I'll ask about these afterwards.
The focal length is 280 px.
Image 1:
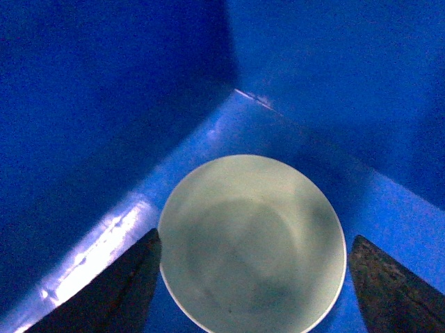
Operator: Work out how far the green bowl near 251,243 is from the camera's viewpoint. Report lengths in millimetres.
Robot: roughly 224 mm
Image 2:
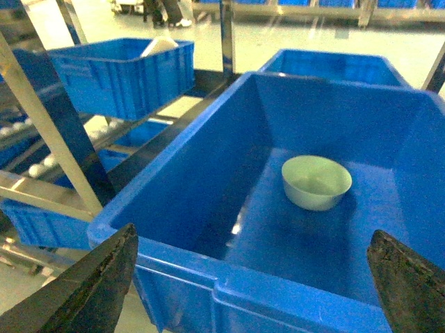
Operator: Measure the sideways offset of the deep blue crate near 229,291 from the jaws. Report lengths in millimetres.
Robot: 9 mm to the left
